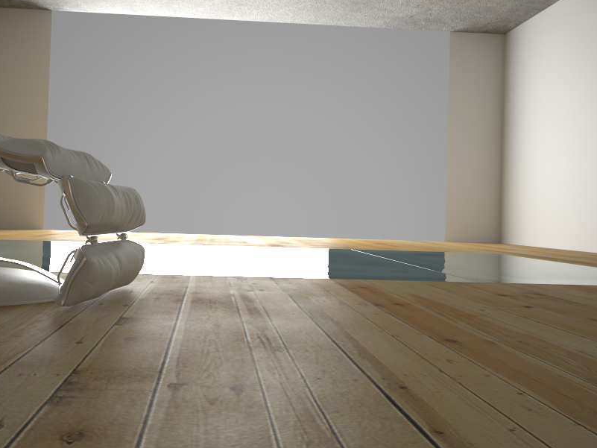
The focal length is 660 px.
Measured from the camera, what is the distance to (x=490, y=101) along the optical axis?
7.81 m

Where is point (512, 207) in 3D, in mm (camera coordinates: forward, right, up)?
(7533, 2392, 187)

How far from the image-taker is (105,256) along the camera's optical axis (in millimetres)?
1577

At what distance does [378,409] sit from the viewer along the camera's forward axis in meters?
0.80

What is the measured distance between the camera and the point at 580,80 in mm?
6196

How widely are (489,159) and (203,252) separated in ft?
16.0

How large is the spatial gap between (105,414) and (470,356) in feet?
2.13

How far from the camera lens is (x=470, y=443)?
0.69 meters

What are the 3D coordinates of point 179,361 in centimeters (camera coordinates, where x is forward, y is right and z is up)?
(101, -18, -21)

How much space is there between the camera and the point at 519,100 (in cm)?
740

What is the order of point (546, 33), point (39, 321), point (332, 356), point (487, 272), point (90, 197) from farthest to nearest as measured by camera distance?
point (546, 33), point (487, 272), point (90, 197), point (39, 321), point (332, 356)

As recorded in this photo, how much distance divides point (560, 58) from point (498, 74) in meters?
1.28

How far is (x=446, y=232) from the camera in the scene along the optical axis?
777 centimetres

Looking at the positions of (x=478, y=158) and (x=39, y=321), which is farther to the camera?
(x=478, y=158)

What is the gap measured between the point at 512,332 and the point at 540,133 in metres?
5.98

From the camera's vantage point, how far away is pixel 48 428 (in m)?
0.68

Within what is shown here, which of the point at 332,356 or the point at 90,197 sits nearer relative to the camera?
the point at 332,356

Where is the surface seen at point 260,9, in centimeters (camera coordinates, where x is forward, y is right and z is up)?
(702, -41, 231)

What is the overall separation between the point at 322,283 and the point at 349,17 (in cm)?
557

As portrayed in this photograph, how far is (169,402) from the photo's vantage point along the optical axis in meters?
0.79

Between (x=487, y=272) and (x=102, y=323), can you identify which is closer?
(x=102, y=323)

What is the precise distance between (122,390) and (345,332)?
585 mm

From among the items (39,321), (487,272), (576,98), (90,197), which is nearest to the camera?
(39,321)
